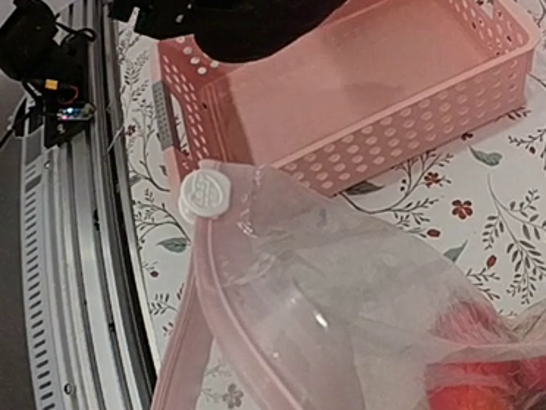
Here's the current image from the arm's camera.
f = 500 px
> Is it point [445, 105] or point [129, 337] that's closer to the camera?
point [445, 105]
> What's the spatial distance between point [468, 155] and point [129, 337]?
13.0 inches
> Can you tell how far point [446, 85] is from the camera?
12.5 inches
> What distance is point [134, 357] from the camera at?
16.3 inches
